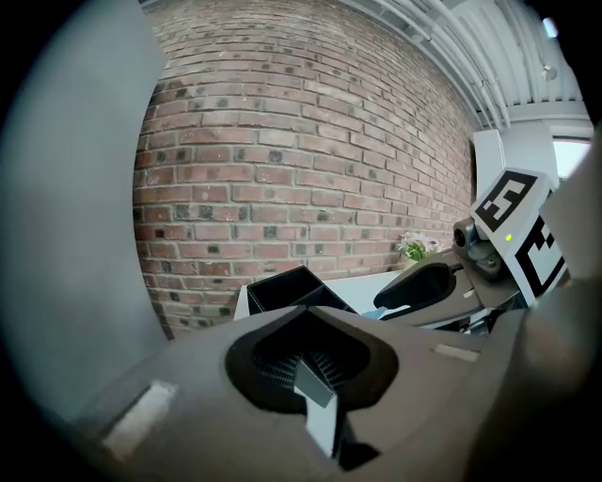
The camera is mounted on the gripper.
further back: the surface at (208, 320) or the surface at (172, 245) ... surface at (208, 320)
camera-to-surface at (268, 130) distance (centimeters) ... 35.7
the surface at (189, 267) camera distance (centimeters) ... 38.0
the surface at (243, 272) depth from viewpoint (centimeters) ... 43.1
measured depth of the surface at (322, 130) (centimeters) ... 39.6
